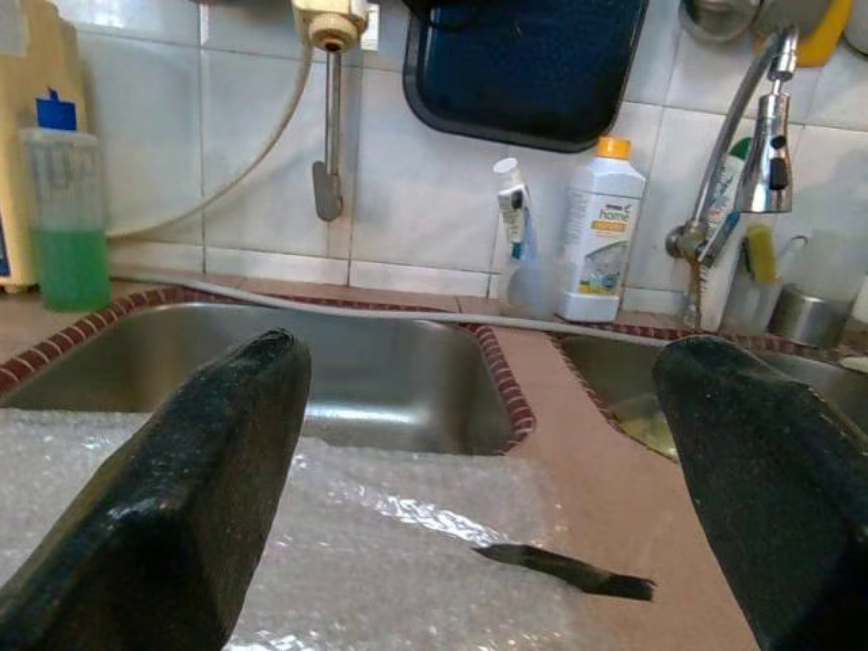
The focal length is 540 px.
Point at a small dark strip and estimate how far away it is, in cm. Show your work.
Pixel: (564, 568)
Edge pixels: (481, 546), (653, 596)
Apparent size = √((653 - 481)² + (596 - 546)²) = 179 px
Physical size ≈ 8.9 cm
Distance = focal length × physical size / apparent size = 540 × 8.9 / 179 = 26.8 cm
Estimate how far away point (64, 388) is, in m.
0.473
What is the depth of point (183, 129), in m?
0.656
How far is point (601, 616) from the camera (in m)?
0.250
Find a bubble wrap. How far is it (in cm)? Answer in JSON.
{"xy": [313, 541], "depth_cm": 25.4}
